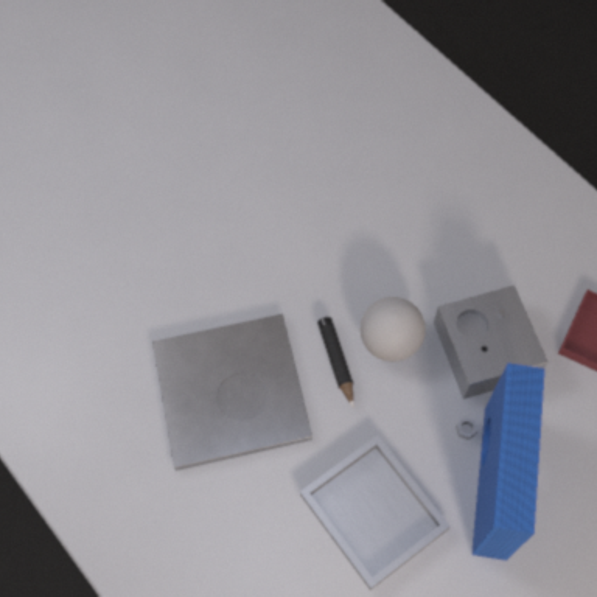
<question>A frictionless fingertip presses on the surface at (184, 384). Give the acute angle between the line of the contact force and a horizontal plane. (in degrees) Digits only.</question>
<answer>90</answer>
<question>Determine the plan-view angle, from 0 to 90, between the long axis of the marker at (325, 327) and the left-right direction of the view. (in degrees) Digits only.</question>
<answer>74</answer>
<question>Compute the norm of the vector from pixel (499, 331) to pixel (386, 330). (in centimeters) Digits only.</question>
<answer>10.0</answer>
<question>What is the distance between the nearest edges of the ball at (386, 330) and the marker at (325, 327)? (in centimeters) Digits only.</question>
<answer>2.0</answer>
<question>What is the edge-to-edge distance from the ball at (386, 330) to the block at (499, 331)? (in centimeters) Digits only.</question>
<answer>1.5</answer>
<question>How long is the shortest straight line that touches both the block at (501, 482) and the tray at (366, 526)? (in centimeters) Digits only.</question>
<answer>2.1</answer>
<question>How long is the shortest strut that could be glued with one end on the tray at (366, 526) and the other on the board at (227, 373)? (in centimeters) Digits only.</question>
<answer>3.3</answer>
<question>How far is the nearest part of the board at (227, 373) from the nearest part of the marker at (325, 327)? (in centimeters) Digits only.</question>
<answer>2.8</answer>
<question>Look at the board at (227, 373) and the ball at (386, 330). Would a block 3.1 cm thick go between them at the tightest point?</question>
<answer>yes</answer>
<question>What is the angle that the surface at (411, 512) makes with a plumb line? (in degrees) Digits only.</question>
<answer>89</answer>
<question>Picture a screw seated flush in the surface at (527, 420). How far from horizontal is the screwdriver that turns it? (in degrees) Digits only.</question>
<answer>90</answer>
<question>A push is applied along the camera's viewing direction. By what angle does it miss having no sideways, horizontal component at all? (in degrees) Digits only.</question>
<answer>25</answer>
